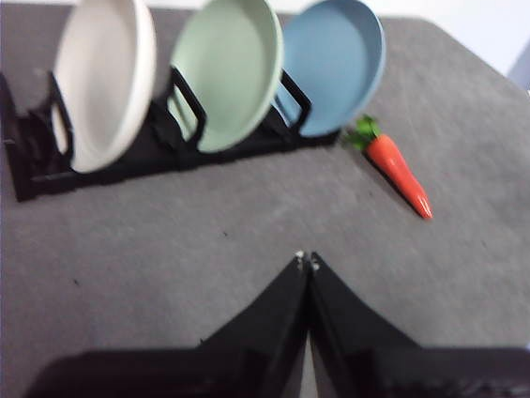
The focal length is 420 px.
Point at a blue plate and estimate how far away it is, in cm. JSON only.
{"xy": [334, 43], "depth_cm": 60.2}
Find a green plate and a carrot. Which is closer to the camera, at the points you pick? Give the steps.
Green plate: pixel (228, 53), depth ≈ 52.7 cm
Carrot: pixel (378, 146), depth ≈ 61.2 cm
Depths: 52.7 < 61.2
Answer: green plate
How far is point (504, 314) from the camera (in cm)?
49.9
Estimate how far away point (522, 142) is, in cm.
82.3
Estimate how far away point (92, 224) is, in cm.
42.2
